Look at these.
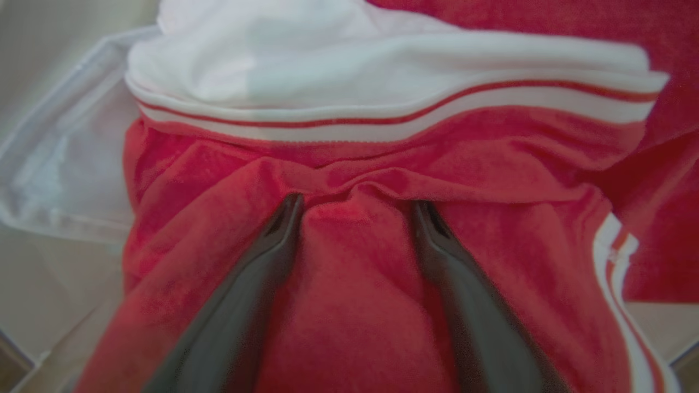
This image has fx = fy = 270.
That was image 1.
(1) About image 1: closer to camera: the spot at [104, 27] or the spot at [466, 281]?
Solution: spot at [466, 281]
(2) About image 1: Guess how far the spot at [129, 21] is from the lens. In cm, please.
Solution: 16.6
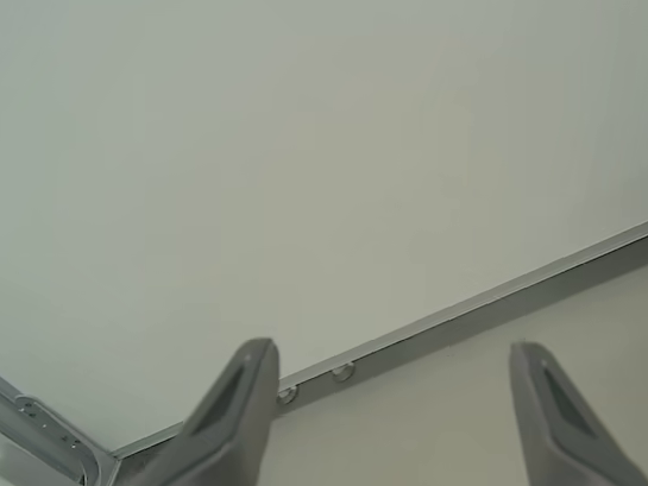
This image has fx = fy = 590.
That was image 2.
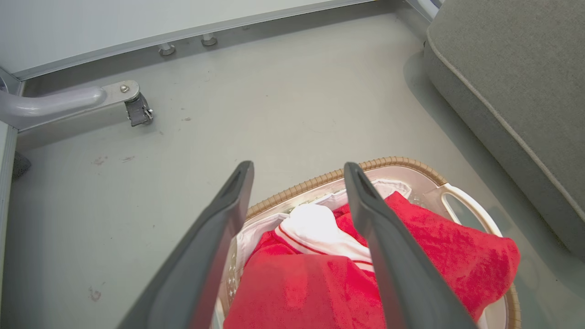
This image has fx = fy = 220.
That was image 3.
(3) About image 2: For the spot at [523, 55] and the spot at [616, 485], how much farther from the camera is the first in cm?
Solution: 50.3
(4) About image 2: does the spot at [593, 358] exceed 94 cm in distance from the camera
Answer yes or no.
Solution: No
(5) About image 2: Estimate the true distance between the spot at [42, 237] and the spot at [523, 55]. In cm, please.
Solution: 56.3
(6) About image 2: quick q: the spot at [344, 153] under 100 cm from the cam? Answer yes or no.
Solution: Yes
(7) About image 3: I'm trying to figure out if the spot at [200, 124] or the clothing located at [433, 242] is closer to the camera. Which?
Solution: clothing located at [433, 242]
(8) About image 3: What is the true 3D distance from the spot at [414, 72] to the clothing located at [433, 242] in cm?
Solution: 47.0
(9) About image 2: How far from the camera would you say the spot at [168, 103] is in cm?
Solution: 61.6
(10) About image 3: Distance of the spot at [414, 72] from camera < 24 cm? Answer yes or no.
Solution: No
